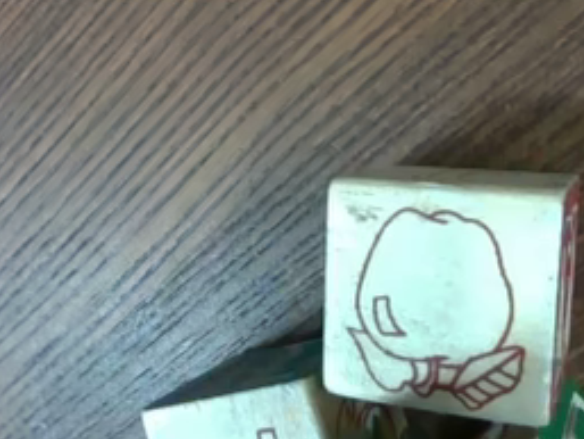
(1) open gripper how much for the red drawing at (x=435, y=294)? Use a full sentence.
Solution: The real width of the red drawing at (x=435, y=294) is roughly 20 mm.
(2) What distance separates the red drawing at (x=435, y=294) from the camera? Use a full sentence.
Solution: The depth of the red drawing at (x=435, y=294) is 92 mm.
